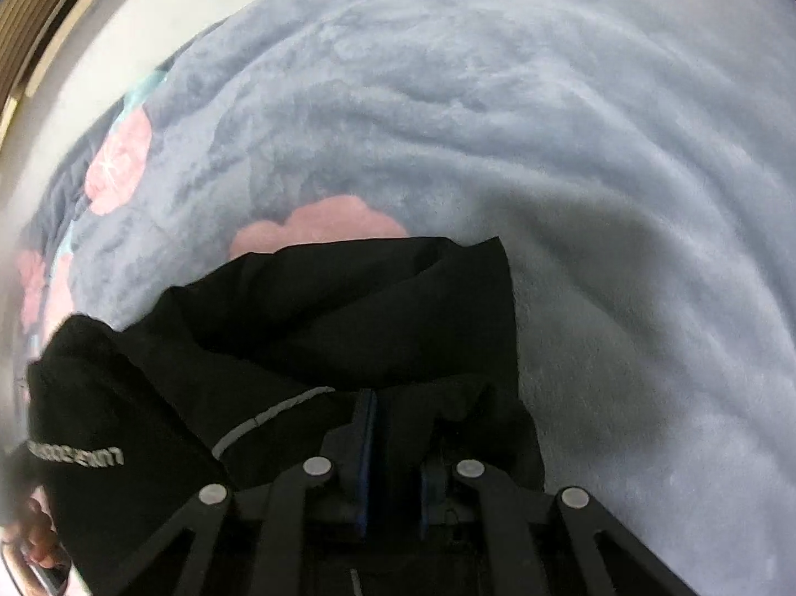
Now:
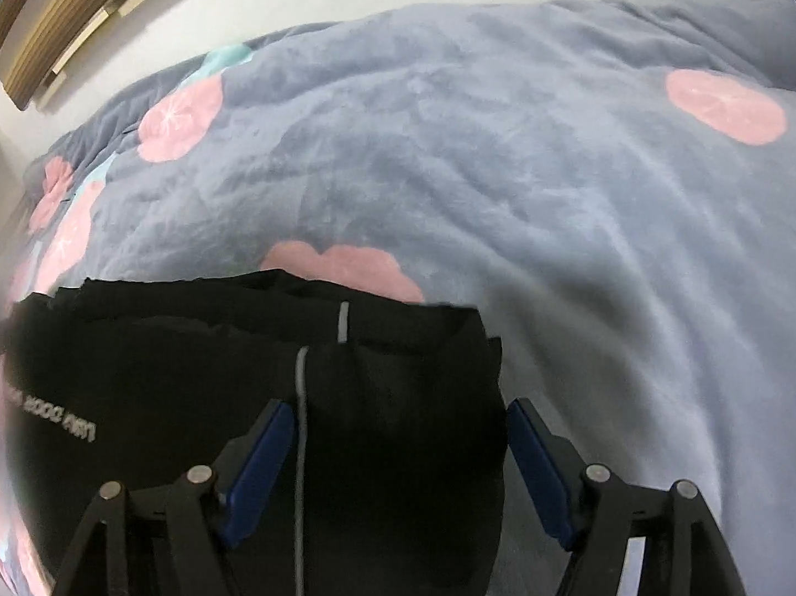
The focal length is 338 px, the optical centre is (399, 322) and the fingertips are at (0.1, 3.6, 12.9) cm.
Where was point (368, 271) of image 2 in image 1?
[337, 223]
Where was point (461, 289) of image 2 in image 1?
[439, 203]
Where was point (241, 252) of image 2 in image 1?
[209, 258]
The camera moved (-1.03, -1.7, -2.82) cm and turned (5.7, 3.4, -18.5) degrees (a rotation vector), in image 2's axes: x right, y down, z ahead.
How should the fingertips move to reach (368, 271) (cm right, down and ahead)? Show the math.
Same point in image 1: (337, 223)
Lens distortion: too large to triangulate
Estimated depth ≈ 21.5 cm
Right of the camera = (x - centre x) · depth / focal length = (368 - 399) · 21.5 / 338 = -2.0 cm
Down from the camera = (y - centre y) · depth / focal length = (271 - 322) · 21.5 / 338 = -3.2 cm
Offset = (right, down, depth) - fingertips = (-2.0, -3.2, 21.5) - (0.1, 3.6, 12.9) = (-2.1, -6.8, 8.6) cm
Between the fingers? no
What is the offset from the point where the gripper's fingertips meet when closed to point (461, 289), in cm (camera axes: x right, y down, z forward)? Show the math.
Same point in image 1: (439, 203)
Lens distortion: too large to triangulate
Estimated depth ≈ 19.8 cm
Right of the camera = (x - centre x) · depth / focal length = (461 - 399) · 19.8 / 338 = 3.6 cm
Down from the camera = (y - centre y) · depth / focal length = (289 - 322) · 19.8 / 338 = -1.9 cm
Offset = (right, down, depth) - fingertips = (3.6, -1.9, 19.8) - (0.1, 3.6, 12.9) = (3.5, -5.5, 6.9) cm
Between the fingers? no
